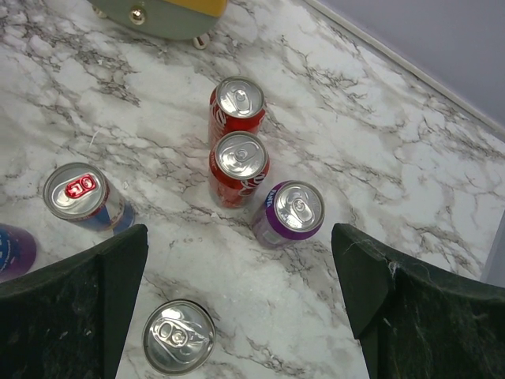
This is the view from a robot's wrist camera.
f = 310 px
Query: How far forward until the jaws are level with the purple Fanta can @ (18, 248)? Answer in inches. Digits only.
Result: 3.3
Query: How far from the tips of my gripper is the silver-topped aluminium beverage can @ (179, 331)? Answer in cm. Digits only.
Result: 13.7
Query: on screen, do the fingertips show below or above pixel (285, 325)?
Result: Above.
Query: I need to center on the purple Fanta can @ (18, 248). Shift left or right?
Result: left
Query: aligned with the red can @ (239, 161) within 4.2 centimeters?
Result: No.
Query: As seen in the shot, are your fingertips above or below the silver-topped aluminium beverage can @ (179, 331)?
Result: Above.
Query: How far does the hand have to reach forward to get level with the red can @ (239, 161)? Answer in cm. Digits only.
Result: 14.6
